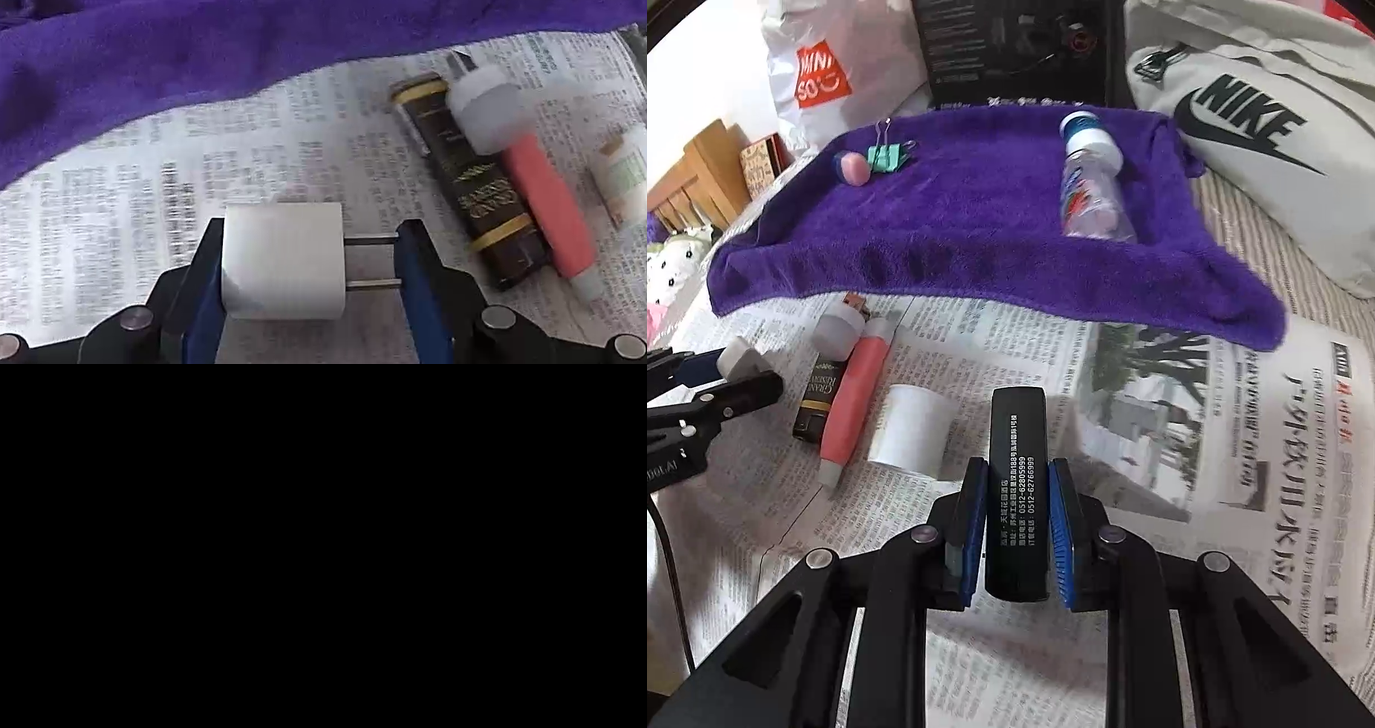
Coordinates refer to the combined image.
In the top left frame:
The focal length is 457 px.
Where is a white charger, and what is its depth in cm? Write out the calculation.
Position in the image: (280, 260)
Opposite edges: (310, 202), (310, 320)
Apparent size = 320 − 202 = 118 px
Real size ≈ 2.7 cm
Distance from the camera = focal length × real size / apparent size = 457 × 2.7 / 118 = 10.5 cm
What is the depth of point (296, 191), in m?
0.142
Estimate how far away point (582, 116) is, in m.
0.171
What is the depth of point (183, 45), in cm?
13.6
